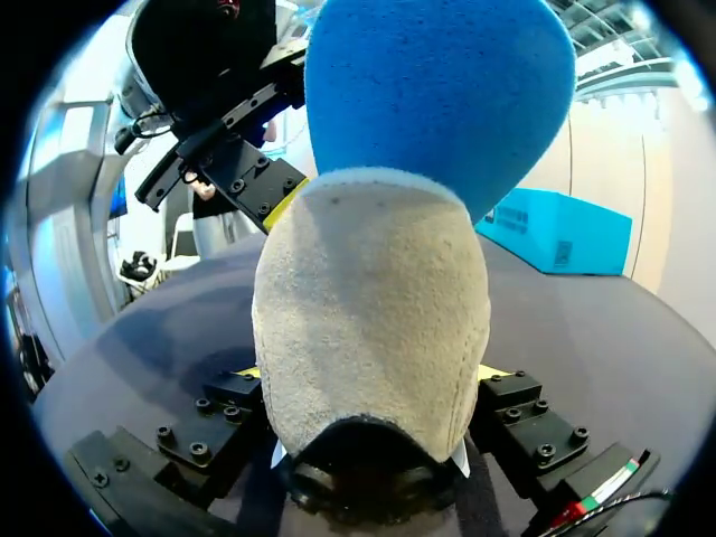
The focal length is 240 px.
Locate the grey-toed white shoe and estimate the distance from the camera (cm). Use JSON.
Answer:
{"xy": [369, 303], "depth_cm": 5.4}

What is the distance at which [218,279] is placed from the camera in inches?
11.80

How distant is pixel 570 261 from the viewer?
0.315 meters

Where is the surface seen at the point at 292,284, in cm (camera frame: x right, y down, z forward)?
(-2.1, 0.2, 5.8)

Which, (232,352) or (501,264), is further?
(501,264)

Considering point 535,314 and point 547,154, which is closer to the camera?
point 535,314

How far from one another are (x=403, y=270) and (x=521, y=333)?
0.195m

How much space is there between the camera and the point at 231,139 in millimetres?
79

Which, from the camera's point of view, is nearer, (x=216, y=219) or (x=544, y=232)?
(x=544, y=232)

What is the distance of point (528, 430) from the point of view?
48mm

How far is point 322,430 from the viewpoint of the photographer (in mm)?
51

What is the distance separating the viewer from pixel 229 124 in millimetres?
81

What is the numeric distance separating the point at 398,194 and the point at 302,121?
7.134ft

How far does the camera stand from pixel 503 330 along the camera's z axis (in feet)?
0.631

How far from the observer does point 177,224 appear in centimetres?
152.7

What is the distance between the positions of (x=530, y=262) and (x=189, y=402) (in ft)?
1.662

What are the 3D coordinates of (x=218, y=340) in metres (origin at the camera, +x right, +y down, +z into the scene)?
(-0.139, 0.058, 0.172)

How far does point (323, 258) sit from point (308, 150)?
206.8 cm
